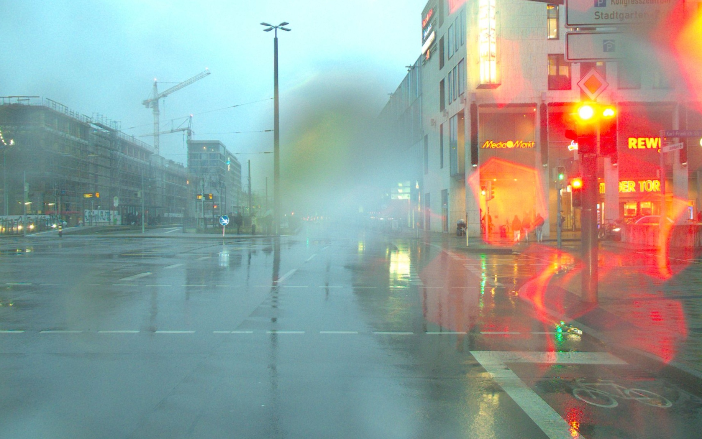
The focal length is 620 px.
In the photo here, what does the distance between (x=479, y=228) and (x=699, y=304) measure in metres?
35.4

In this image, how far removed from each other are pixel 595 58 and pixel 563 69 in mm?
546

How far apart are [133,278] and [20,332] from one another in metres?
6.15

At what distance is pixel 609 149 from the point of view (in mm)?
45220

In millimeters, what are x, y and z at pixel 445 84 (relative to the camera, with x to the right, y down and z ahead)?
(8059, -10924, 52370)

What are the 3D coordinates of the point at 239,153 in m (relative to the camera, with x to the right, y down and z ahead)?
(-8.22, -4.61, 45.62)

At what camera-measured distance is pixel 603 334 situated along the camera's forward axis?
8021mm

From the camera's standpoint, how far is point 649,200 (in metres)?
50.8

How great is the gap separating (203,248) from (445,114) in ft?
76.5

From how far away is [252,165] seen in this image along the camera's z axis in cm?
3939

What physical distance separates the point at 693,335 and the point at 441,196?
4704 centimetres

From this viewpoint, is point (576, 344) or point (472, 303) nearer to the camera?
point (576, 344)

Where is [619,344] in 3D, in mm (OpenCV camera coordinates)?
(3224, 1428, 7443)

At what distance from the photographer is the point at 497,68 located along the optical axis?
10.9 metres

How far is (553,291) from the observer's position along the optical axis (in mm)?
11878

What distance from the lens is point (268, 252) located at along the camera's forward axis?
4437 centimetres

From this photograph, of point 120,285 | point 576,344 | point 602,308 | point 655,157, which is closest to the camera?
point 576,344

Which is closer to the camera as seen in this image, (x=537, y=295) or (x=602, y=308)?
(x=602, y=308)

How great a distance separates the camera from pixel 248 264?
3954cm

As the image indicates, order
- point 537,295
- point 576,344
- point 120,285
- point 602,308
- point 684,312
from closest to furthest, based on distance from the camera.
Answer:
point 576,344
point 684,312
point 602,308
point 537,295
point 120,285

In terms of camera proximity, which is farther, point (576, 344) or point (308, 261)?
point (308, 261)

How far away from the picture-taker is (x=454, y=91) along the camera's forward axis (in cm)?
4968

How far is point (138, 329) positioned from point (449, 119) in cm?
4540
